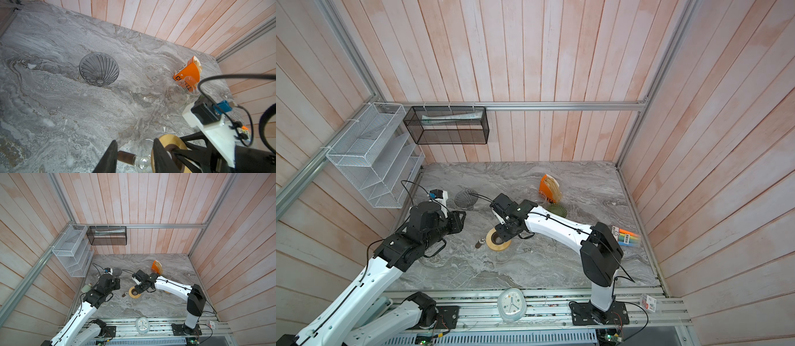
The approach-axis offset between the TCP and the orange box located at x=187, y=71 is 35.3 cm.
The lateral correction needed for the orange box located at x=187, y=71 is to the right.
